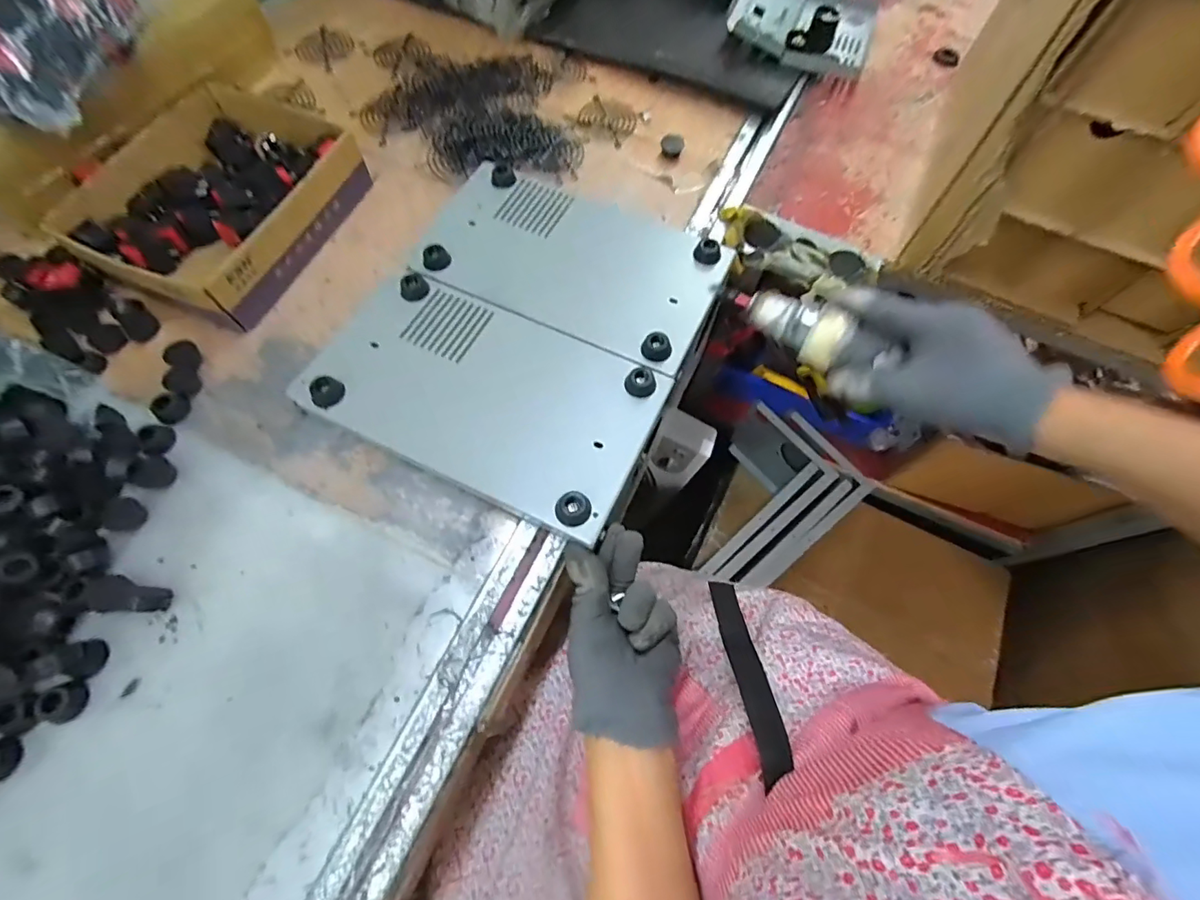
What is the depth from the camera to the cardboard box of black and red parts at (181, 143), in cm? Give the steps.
Edge pixels: (287, 104), (134, 288)
Real size parallel to the image plane: about 21.9 cm
Size in the image = sqrt((287 - 134)^2 + (288 - 104)^2) = 239 px
Focal length: about 510 px
Depth = focal length * real size / size in the image = 510 * 21.9 / 239 = 46.7 cm
